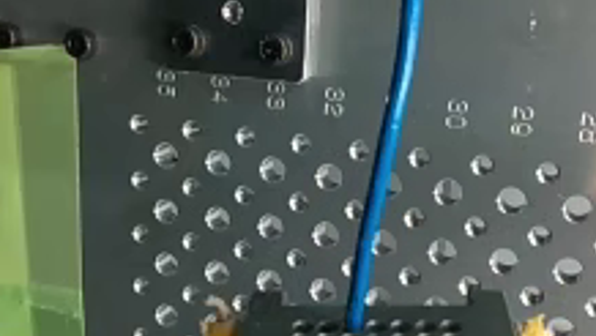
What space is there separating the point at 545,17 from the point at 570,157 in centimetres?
4.1

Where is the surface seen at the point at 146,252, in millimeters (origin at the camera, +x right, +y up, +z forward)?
(-55, -31, 302)

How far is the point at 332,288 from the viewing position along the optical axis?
27.8 cm

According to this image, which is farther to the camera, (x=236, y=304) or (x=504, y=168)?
(x=236, y=304)

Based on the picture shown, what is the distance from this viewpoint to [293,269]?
11.09 inches

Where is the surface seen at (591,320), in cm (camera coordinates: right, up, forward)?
(9.2, -4.8, 24.8)

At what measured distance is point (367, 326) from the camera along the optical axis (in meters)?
0.118

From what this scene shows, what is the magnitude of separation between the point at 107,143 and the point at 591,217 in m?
0.167

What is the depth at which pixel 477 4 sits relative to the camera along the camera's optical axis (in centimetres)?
24.4

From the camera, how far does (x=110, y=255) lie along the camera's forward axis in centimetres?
30.8

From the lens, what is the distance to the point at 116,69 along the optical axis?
0.957ft

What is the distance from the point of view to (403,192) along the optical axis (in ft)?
0.863

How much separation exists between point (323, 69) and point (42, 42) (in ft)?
0.339

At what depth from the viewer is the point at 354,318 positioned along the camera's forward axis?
11.9 cm

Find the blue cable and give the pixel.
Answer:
(389, 159)

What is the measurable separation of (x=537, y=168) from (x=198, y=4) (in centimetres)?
11.9

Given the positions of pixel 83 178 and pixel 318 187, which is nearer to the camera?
pixel 318 187
